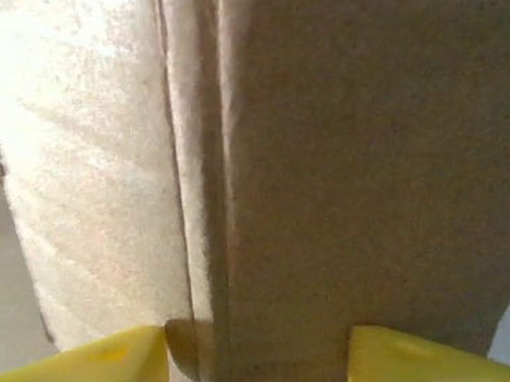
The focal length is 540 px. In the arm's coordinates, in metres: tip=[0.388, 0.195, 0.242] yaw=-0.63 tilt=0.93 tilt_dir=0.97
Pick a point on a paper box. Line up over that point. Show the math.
Paper box: at (292, 70)
Spot straight below the gripper: (257, 352)
Gap right in the image ≈ 0.007 m
Gap up in the image ≈ 0.023 m
Image right, in the arm's axes = (cos(yaw), sin(yaw)) = (cos(-0.63), sin(-0.63)) = (0.808, -0.589)
Image up, in the arm's axes = (-sin(yaw), cos(yaw)) = (0.589, 0.808)
Move = gap right × image right + gap up × image up = 0.007 × (0.808, -0.589) + 0.023 × (0.589, 0.808) = (0.019, 0.014) m
Target = tip + move = (0.388, 0.195) + (0.019, 0.014) = (0.407, 0.209) m
Distance to move = √(0.019² + 0.014²) = 0.024 m
Lined up before moving (within 0.02 m)? 0.024 ≥ 0.02, so no
